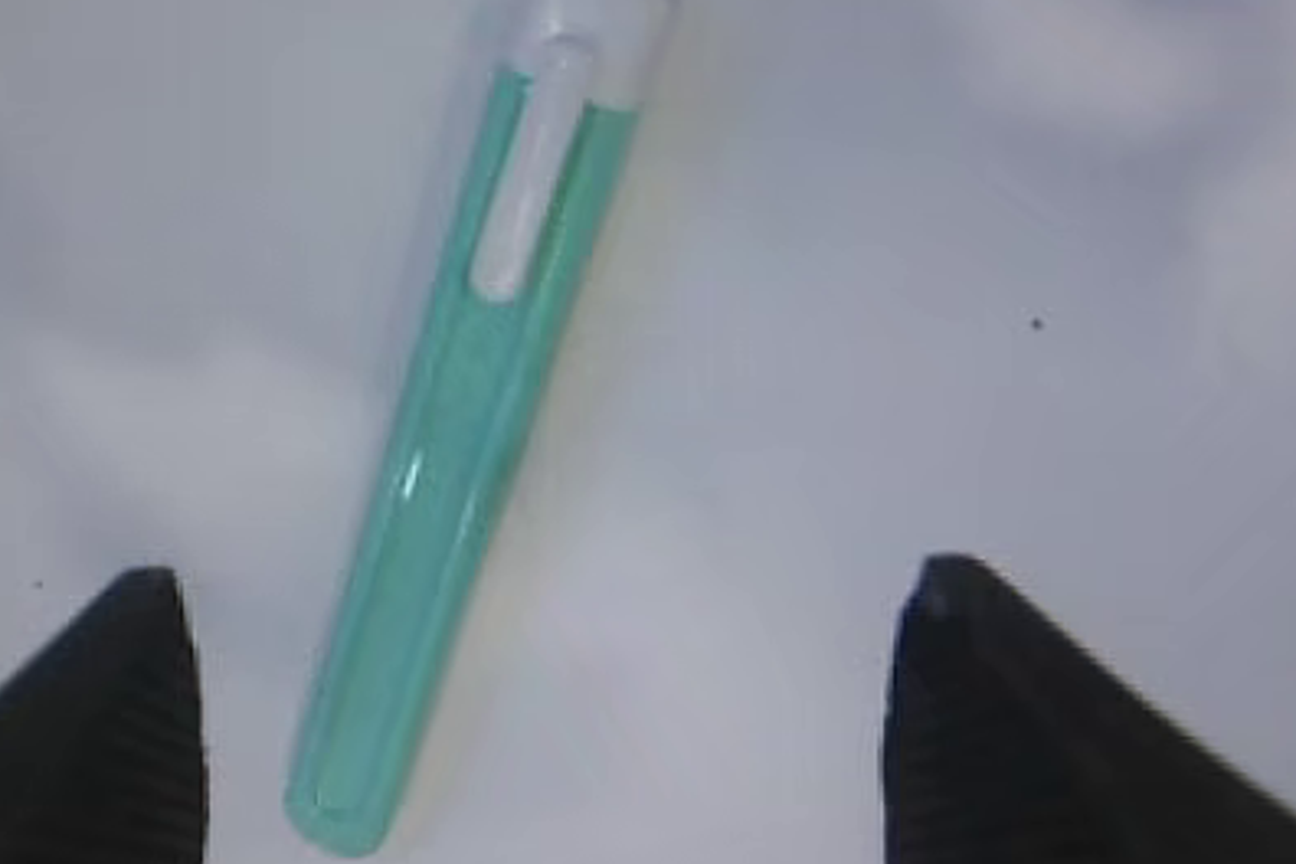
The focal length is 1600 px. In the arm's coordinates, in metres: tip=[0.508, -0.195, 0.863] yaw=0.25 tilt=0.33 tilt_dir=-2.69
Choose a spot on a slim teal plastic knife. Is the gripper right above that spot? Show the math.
Slim teal plastic knife: pixel (564, 96)
Where the gripper would land: (713, 235)
Gap right in the image ~ -0.014 m
Gap up in the image ~ 0.019 m
Image right, in the arm's axes = (cos(yaw), sin(yaw)) = (cos(0.25), sin(0.25)) = (0.969, 0.247)
Image up, in the arm's axes = (-sin(yaw), cos(yaw)) = (-0.247, 0.969)
Move = gap right * image right + gap up * image up = -0.014 * (0.969, 0.247) + 0.019 * (-0.247, 0.969) = (-0.018, 0.015) m
New position = tip + move = (0.508, -0.195) + (-0.018, 0.015) = (0.490, -0.180) m
Distance to move = sqrt((-0.018)**2 + 0.015**2) = 0.023 m
Lined up (within 0.02 m)? 0.023 >= 0.02, so no
